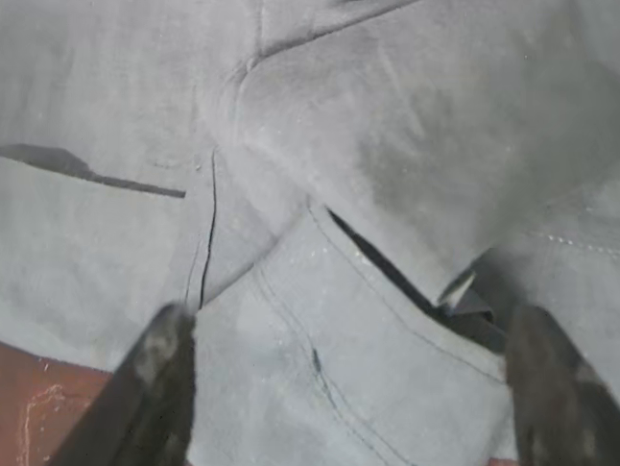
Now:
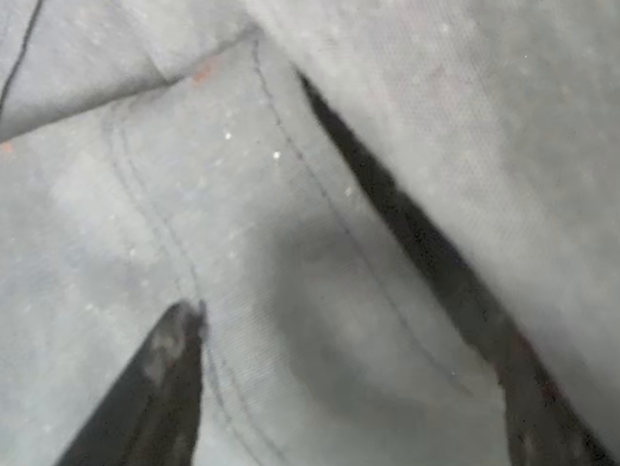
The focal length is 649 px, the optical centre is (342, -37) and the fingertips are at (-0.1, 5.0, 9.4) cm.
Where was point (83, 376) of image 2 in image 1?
[267, 422]
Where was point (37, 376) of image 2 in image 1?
[244, 433]
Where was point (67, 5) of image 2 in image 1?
[227, 219]
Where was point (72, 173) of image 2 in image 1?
[243, 309]
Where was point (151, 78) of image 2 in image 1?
[272, 243]
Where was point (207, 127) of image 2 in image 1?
[301, 255]
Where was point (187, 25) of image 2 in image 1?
[282, 205]
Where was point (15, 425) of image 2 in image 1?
out of view
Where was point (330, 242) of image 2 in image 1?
[358, 288]
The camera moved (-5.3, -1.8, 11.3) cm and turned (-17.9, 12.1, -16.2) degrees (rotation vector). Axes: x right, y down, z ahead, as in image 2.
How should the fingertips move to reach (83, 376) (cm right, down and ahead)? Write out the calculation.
Same point in image 1: (267, 422)
Lens distortion: small
Without the rotation = (267, 422) rotated by (17.9, -12.1, 16.2) degrees = (55, 134)
Shift in y = 134 - 376 = -242 px
Pixels from centre = 134 - (-37) = 171 px
Depth = (focal length × move down - pixels from centre × move ahead) / shift = (649 × (-1.8) - 171 × 11.3) / (-242) = (-1168.2 - 1932.3) / (-242) = -3100.5 / (-242) = 12.8 cm
Right of the camera ≈ -5.1 cm
Down from the camera ≈ 7.6 cm
From the fingertips = (right, down, depth) - fingertips = (-5.1, 7.6, 12.8) - (-0.1, 5.0, 9.4) = (-5.0, 2.6, 3.4) cm
Between the fingers? no
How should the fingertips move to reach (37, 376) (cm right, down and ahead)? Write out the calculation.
Same point in image 1: (244, 433)
Lens distortion: small
Without the rotation = (244, 433) rotated by (17.9, -12.1, 16.2) degrees = (31, 138)
Shift in y = 138 - 376 = -238 px
Pixels from centre = 138 - (-37) = 175 px
Depth = (focal length × move down - pixels from centre × move ahead) / shift = (649 × (-1.8) - 175 × 11.3) / (-238) = (-1168.2 - 1977.5) / (-238) = -3145.7 / (-238) = 13.2 cm
Right of the camera ≈ -6.2 cm
Down from the camera ≈ 7.9 cm
From the fingertips = (right, down, depth) - fingertips = (-6.2, 7.9, 13.2) - (-0.1, 5.0, 9.4) = (-6.1, 2.9, 3.8) cm
Between the fingers? no
